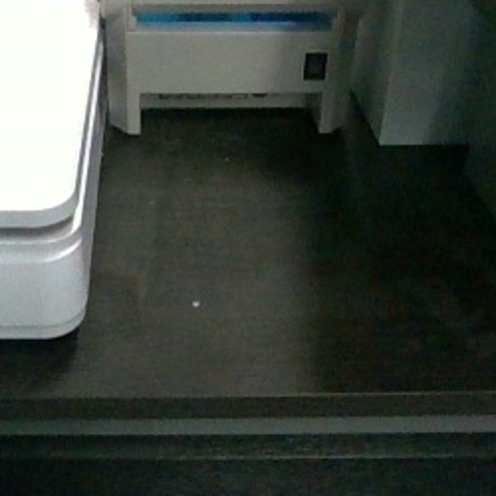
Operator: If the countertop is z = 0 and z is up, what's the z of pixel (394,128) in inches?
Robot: 0.6 in
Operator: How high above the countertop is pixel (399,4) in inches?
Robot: 4.3 in
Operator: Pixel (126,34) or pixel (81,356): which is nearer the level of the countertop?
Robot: Pixel (81,356)
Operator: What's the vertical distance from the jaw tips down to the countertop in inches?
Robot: 8.4 in
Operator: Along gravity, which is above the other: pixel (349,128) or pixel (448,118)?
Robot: Pixel (448,118)
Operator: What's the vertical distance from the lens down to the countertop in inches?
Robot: 11.2 in
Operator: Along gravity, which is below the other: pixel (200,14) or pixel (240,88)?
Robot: Pixel (240,88)
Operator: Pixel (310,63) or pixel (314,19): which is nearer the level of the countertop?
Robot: Pixel (310,63)
